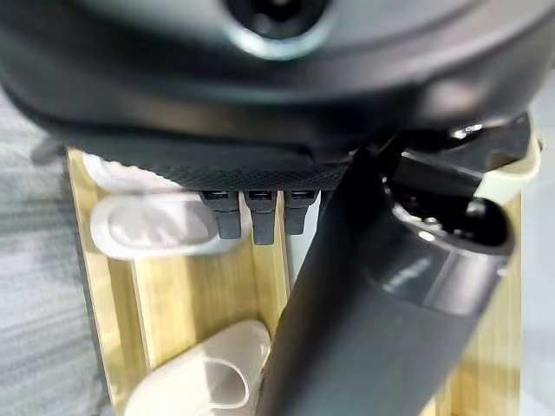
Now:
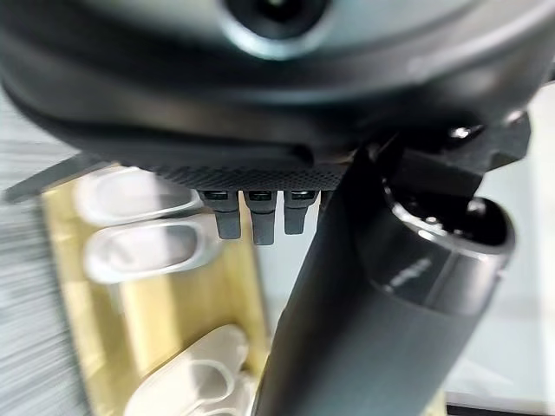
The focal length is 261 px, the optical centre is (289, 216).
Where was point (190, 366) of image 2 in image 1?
[204, 363]
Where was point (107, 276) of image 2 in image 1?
[113, 250]
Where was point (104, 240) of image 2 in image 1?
[112, 209]
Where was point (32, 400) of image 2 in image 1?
[46, 373]
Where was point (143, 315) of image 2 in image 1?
[154, 301]
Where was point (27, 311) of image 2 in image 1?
[47, 280]
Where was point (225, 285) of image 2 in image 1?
[251, 274]
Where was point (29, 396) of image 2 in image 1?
[42, 368]
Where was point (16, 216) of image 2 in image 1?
[41, 179]
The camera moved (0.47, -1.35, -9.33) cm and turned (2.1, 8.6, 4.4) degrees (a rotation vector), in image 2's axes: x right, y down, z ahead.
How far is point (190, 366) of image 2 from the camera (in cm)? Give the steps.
Same point in image 1: (204, 363)
Lens distortion: small
With the camera's turn undone = (204, 363) rotated by (-2.1, -8.6, -4.4) degrees = (169, 394)
Shift in y = 394 - 366 = 28 px
Pixels from centre = 394 - 216 = 178 px
Depth = (focal length × move down - pixels from centre × move ahead) / shift = (261 × (-1.35) - 178 × (-9.33)) / 28 = (-352.35 - (-1660.74)) / 28 = 1308.39 / 28 = 46.7 cm
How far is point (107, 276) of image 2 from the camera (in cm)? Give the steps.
Same point in image 1: (113, 250)
Lens distortion: small
With the camera's turn undone = (113, 250) rotated by (-2.1, -8.6, -4.4) degrees = (52, 282)
Shift in x = 52 - 107 = -55 px
Pixels from centre = 52 - 289 = -237 px
Depth = (focal length × move right - pixels from centre × move ahead) / shift = (261 × 0.47 - (-237) × (-9.33)) / (-55) = (122.67 - 2211.21) / (-55) = -2088.54 / (-55) = 38.0 cm
